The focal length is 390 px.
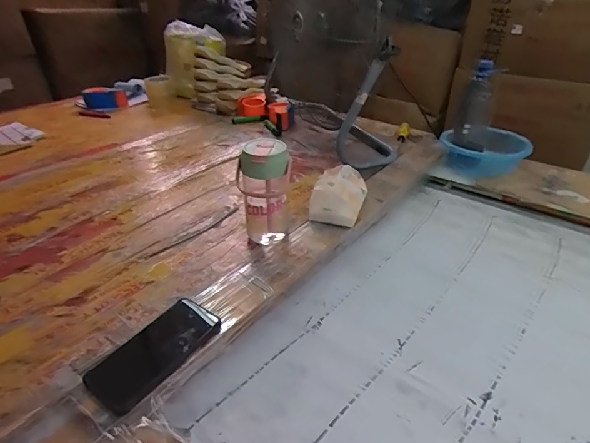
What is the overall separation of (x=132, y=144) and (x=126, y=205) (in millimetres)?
355

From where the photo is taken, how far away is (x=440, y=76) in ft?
6.325

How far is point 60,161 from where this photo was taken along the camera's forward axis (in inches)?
42.54

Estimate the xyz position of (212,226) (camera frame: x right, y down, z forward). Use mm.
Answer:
(-166, 11, 788)

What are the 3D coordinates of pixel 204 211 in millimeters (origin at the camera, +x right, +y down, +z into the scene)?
(-195, -21, 839)

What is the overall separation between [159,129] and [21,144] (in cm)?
39.0

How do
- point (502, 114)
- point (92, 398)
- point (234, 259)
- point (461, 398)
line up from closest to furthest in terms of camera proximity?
1. point (92, 398)
2. point (461, 398)
3. point (234, 259)
4. point (502, 114)

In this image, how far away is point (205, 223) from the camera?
2.618 ft

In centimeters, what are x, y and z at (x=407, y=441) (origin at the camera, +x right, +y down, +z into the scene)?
(13.6, 26.4, 46.9)

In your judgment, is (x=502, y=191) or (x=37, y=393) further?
(x=502, y=191)

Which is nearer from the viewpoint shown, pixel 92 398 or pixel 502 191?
pixel 92 398

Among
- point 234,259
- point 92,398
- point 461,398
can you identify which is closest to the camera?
point 92,398

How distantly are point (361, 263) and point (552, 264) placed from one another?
14.39 inches

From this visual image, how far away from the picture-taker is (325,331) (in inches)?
24.73

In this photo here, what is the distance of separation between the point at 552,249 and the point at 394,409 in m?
0.523

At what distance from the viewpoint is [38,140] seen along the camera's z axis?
1194mm

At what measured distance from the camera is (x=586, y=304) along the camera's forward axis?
0.658 m

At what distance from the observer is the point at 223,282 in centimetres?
63.7

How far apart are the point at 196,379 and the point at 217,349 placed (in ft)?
0.170

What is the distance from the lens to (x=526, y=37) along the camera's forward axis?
5.531 feet

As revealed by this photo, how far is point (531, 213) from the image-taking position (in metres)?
0.904

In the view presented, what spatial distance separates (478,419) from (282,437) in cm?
24.7

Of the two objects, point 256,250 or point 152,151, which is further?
point 152,151
